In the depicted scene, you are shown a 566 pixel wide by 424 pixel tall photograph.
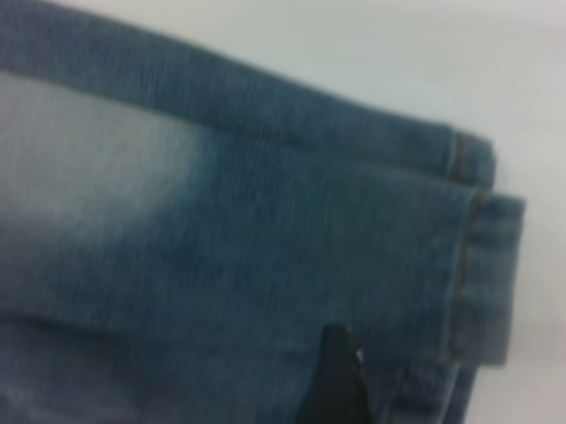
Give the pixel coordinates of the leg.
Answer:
(266, 230)

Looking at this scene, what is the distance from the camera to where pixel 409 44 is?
0.304 meters

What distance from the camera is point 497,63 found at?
29.9 cm

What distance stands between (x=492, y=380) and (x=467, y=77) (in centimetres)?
15.9

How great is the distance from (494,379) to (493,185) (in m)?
0.096

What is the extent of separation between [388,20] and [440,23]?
3.0cm

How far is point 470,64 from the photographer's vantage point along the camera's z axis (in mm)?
299

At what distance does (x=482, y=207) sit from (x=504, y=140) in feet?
0.133

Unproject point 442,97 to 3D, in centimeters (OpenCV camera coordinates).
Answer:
(8.9, -6.5, 29.4)

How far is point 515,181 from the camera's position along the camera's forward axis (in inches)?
11.02

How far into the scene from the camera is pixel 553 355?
256mm

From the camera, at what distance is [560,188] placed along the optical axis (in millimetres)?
278

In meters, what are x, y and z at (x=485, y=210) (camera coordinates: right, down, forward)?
(0.105, -0.003, 0.274)

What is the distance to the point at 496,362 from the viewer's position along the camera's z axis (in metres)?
0.256

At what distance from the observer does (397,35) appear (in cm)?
30.6
